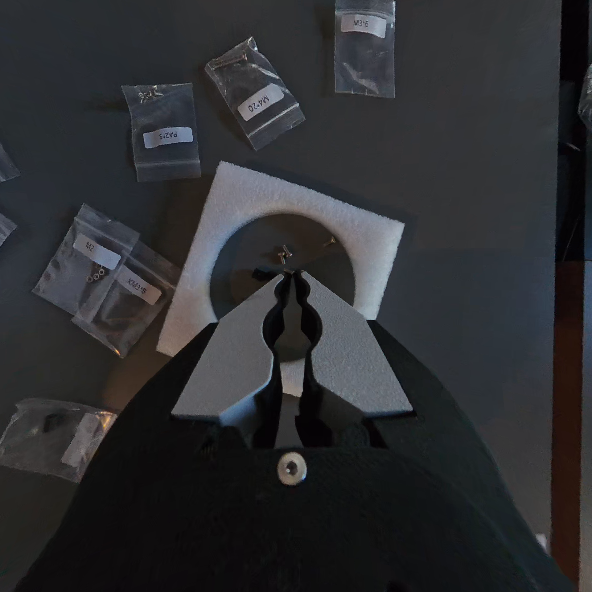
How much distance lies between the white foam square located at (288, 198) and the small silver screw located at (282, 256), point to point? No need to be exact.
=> 0.03 meters.
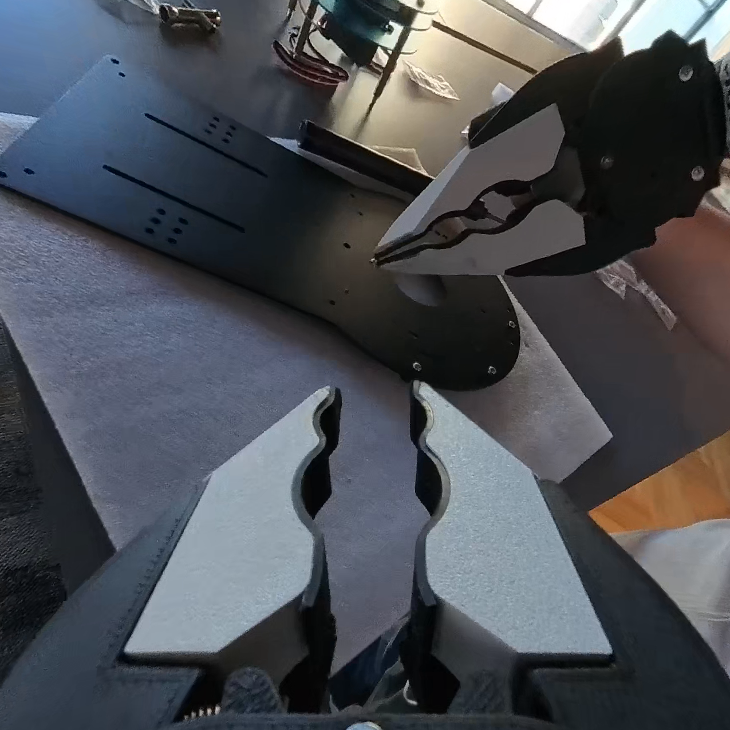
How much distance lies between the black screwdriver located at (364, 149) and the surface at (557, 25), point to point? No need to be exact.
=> 5.64 meters.
